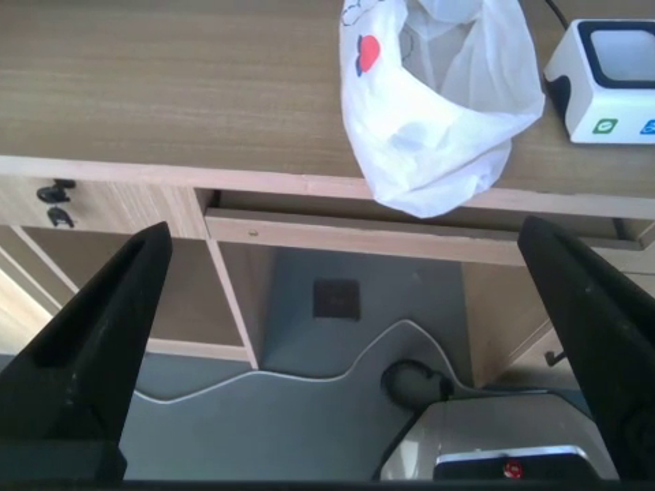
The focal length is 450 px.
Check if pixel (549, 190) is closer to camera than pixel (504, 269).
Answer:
yes
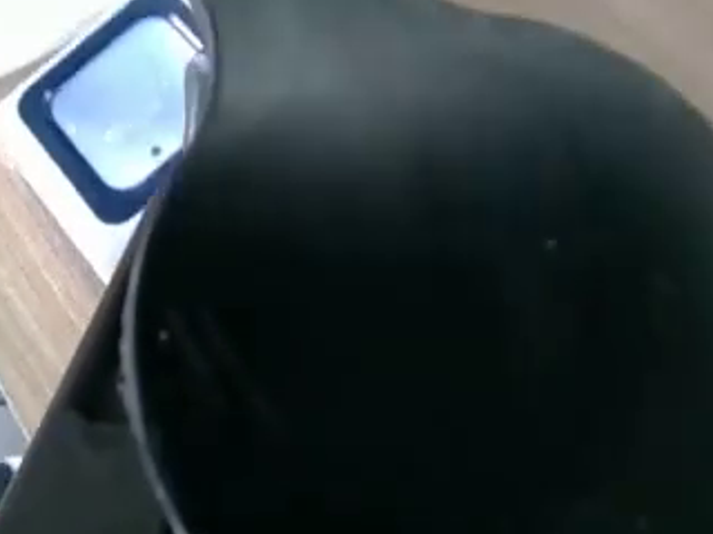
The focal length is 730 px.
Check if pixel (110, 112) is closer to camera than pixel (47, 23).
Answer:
yes
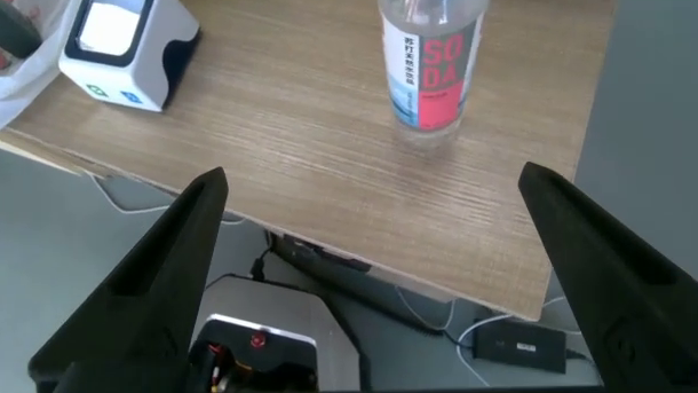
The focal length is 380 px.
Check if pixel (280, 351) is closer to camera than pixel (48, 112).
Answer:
no
